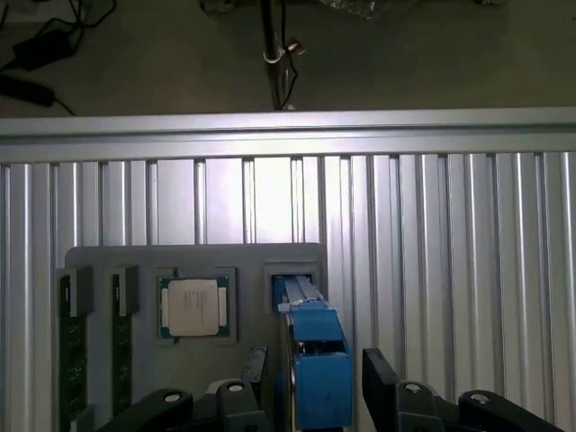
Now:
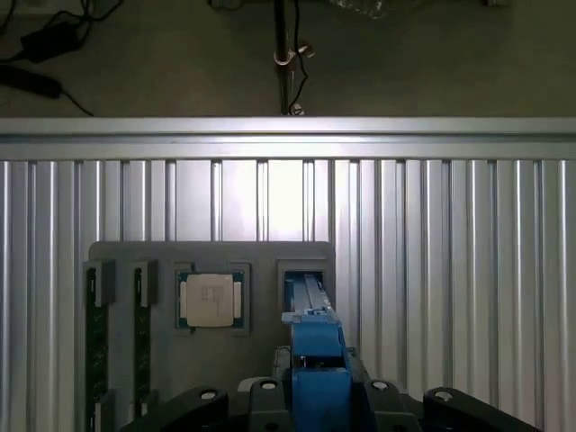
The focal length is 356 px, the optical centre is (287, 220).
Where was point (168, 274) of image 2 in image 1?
[149, 280]
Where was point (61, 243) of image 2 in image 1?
[37, 250]
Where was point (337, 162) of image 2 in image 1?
[326, 159]
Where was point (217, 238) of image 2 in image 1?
[201, 242]
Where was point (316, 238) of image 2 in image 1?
[306, 240]
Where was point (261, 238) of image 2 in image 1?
[248, 241]
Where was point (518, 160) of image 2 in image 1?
[518, 153]
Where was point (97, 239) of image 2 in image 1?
[74, 245]
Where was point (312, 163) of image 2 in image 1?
[301, 160]
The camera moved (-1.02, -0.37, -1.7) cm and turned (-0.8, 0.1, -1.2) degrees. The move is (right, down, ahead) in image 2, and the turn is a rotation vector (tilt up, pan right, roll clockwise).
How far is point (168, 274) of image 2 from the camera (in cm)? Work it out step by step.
In image 1: (149, 280)
Lens distortion: small
Without the rotation = (149, 280) rotated by (0.8, -0.1, 1.2) degrees = (147, 272)
Shift in x = 147 - 168 = -21 px
Pixels from centre = 147 - 287 = -140 px
Depth = (focal length * move right - pixels from centre * move ahead) / shift = (356 * (-1.02) - (-140) * (-1.7)) / (-21) = (-363.12 - 238) / (-21) = -601.12 / (-21) = 28.6 cm
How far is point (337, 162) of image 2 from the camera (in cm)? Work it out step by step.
In image 1: (326, 159)
Lens distortion: small
Without the rotation = (326, 159) rotated by (0.8, -0.1, 1.2) degrees = (327, 155)
Shift in x = 327 - 337 = -10 px
Pixels from centre = 327 - 287 = 40 px
Depth = (focal length * move right - pixels from centre * move ahead) / shift = (356 * (-1.02) - 40 * (-1.7)) / (-10) = (-363.12 - (-68)) / (-10) = -295.12 / (-10) = 29.5 cm
